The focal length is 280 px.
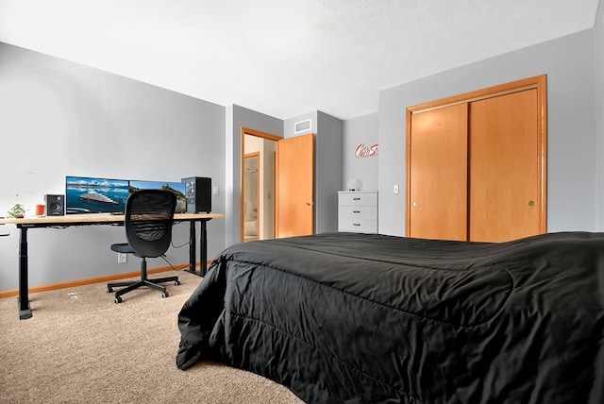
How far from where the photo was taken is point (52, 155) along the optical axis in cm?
282

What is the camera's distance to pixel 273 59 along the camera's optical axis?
2.96 meters

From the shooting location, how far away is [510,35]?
8.23 ft

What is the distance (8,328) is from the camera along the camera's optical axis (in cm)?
192

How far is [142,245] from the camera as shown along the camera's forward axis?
8.53 ft

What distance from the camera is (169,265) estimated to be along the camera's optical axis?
3680 millimetres

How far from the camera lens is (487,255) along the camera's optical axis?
1.04 metres

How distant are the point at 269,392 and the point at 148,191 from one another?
6.81 feet

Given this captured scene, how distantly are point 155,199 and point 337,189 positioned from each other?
123 inches

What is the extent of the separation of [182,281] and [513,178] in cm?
366

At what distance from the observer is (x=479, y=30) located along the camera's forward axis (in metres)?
2.43

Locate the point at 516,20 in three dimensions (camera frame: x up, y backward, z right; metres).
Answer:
(1.49, -2.30, 1.76)

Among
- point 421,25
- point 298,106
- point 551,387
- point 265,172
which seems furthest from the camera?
point 265,172

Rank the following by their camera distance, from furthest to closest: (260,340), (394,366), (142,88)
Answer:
(142,88), (260,340), (394,366)

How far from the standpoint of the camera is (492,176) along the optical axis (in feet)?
9.57

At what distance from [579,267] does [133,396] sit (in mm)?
1650

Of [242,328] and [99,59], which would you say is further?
[99,59]

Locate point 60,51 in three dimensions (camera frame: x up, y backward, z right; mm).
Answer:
(1480, -2762, -2371)

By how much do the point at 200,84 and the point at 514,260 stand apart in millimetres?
3722

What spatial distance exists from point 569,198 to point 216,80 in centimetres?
383

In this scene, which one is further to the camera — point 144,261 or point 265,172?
point 265,172

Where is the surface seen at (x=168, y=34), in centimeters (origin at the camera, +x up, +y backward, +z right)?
(148, -249, -118)

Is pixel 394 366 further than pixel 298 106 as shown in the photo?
No
